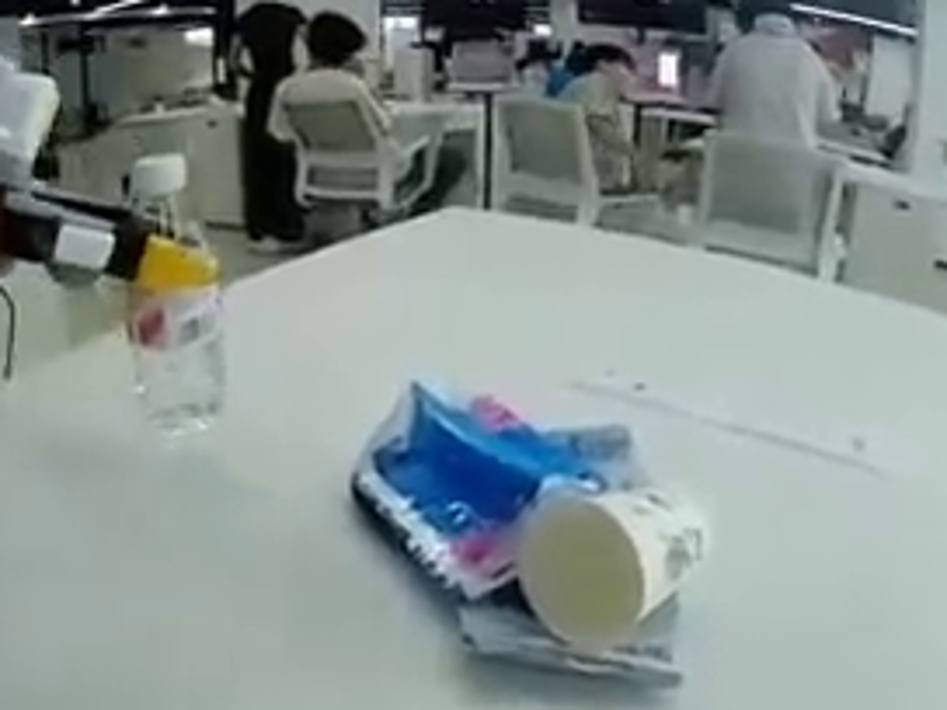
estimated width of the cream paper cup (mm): 80
